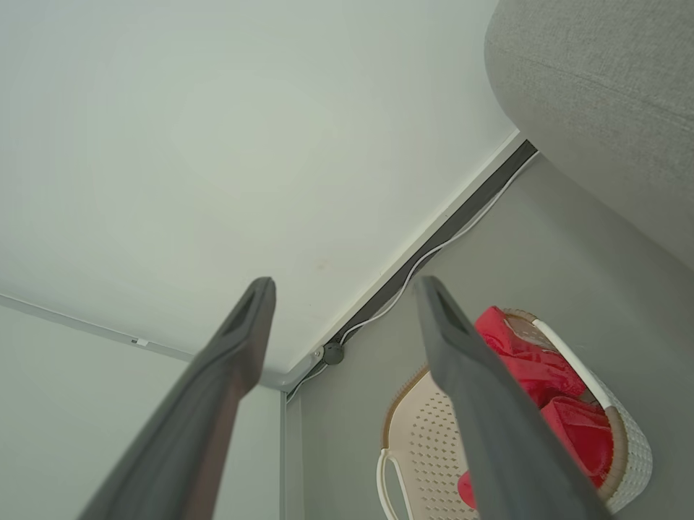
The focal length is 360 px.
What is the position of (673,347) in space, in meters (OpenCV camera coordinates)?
(0.346, 0.093, 0.380)

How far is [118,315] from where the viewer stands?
2.533ft

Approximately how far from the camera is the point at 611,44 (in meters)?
0.22

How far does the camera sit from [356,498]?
67.4cm

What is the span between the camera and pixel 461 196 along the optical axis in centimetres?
68.7

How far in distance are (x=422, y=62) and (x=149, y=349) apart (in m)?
0.82

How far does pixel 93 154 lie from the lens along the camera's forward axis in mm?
560

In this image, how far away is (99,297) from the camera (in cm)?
73.6

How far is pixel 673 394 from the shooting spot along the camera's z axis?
365mm

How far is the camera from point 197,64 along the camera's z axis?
50.7 centimetres

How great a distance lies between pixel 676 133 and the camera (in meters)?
0.19

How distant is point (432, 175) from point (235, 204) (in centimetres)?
36.8

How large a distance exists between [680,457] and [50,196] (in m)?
0.92

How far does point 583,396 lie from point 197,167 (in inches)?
24.31

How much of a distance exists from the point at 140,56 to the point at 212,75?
0.330 ft

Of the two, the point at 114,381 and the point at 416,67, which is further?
the point at 114,381

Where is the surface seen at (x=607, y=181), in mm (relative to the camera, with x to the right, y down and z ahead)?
(211, -64, 293)

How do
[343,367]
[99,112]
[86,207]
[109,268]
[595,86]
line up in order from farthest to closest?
[343,367] > [109,268] > [86,207] > [99,112] > [595,86]

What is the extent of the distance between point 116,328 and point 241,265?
1.134 feet

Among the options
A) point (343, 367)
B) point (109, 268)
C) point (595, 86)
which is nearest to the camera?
point (595, 86)

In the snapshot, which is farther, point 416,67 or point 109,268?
point 109,268

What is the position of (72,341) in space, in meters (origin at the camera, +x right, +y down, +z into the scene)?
(-0.577, 0.173, 0.721)
